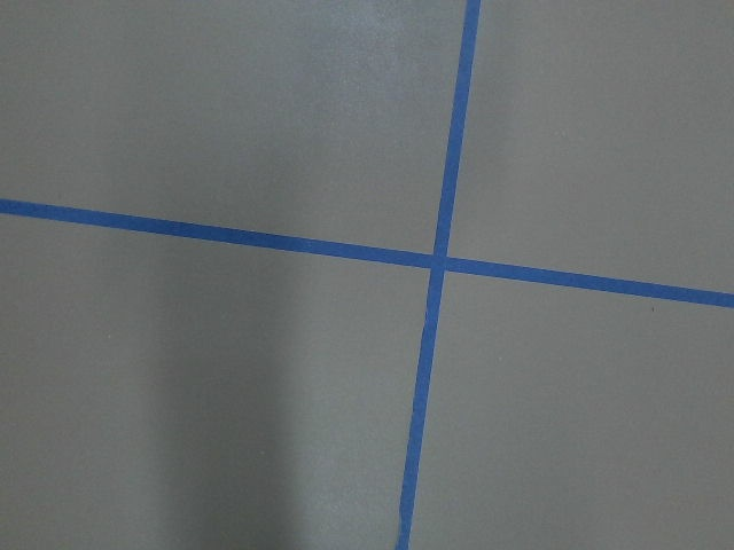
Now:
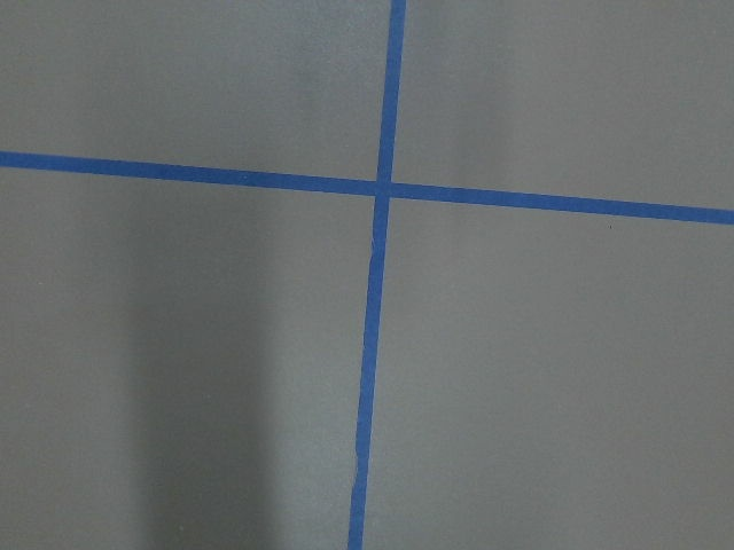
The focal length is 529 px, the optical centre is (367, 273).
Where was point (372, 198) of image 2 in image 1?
[427, 270]
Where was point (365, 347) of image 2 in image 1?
[414, 413]
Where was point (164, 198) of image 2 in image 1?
[233, 261]
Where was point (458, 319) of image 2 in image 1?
[504, 389]
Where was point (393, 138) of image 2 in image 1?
[452, 215]
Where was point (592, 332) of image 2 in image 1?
[631, 409]
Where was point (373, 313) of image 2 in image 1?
[423, 380]
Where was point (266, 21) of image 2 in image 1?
[339, 100]
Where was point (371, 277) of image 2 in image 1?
[423, 346]
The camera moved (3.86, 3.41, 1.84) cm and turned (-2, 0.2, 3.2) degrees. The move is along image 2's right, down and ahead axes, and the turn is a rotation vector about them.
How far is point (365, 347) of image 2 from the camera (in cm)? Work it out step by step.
Same point in image 1: (414, 413)
Lens distortion: small
With the camera's turn undone = (414, 413) rotated by (2, -0.2, -3.2) degrees = (419, 391)
Parallax in x = 419 − 365 = 54 px
Pixels from centre = 419 − 367 = 52 px
Depth = (focal length × move right − pixels from centre × move ahead) / parallax = (529 × 3.86 − 52 × 1.84) / 54 = (2041.94 − 95.68) / 54 = 1946.26 / 54 = 36.0 cm
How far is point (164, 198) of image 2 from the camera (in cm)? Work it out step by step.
Same point in image 1: (233, 261)
Lens distortion: small
With the camera's turn undone = (233, 261) rotated by (2, -0.2, -3.2) degrees = (230, 250)
Parallax in x = 230 − 164 = 66 px
Pixels from centre = 230 − 367 = -137 px
Depth = (focal length × move right − pixels from centre × move ahead) / parallax = (529 × 3.86 − (-137) × 1.84) / 66 = (2041.94 − (-252.08)) / 66 = 2294.02 / 66 = 34.8 cm
